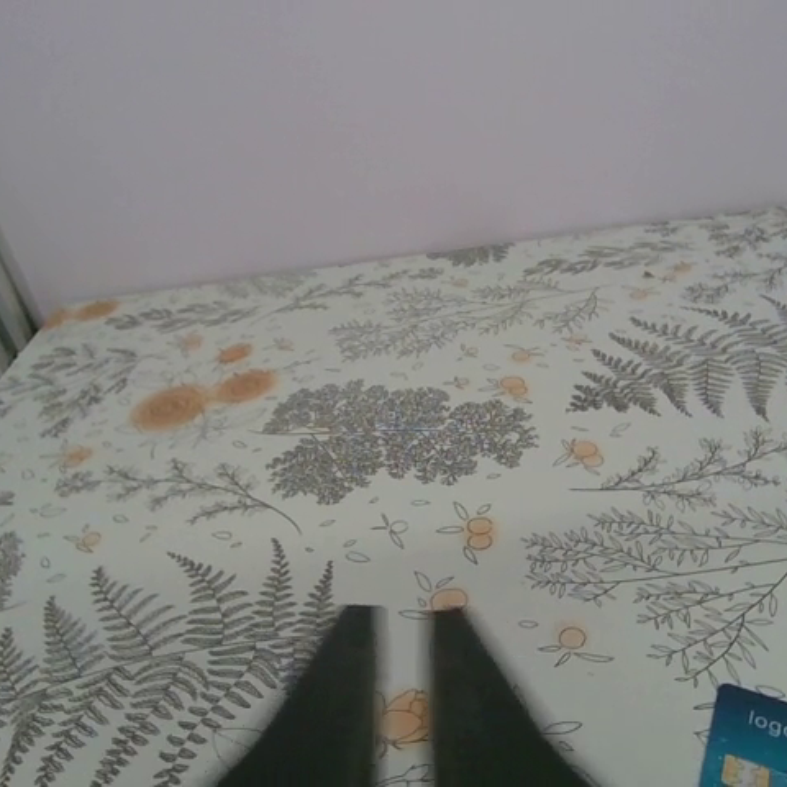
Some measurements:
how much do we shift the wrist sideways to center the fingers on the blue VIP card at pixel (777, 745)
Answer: right by 10.2 cm
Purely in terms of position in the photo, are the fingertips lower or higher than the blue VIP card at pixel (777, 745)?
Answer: higher
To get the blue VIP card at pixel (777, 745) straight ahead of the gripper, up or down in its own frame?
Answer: down
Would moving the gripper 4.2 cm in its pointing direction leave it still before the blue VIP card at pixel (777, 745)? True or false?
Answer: true
